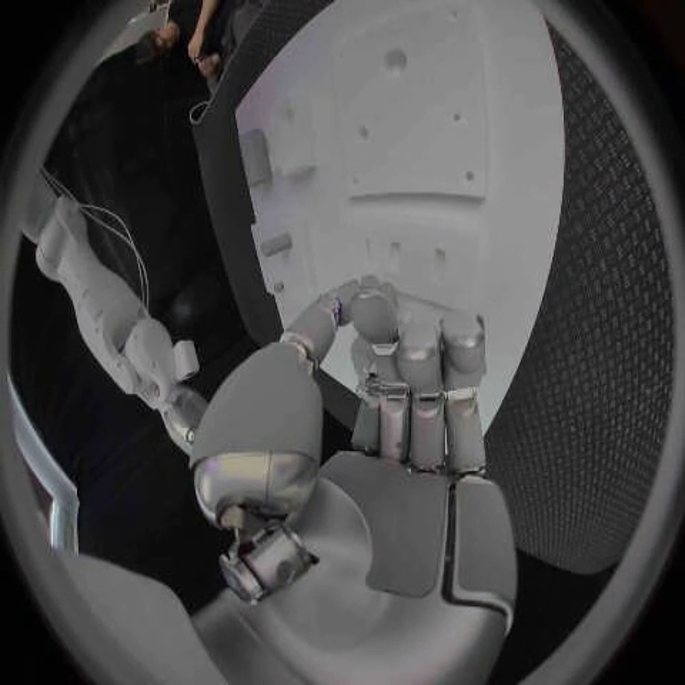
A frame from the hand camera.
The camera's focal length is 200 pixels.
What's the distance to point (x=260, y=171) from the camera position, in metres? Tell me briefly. Point (x=260, y=171) has a depth from the camera of 0.201 metres.
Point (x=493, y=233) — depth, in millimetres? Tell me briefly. From the lens, point (x=493, y=233) is about 100 millimetres away.
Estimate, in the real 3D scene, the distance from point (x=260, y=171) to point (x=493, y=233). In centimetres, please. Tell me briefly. The straight-line distance between point (x=260, y=171) and point (x=493, y=233) is 25.8 centimetres.
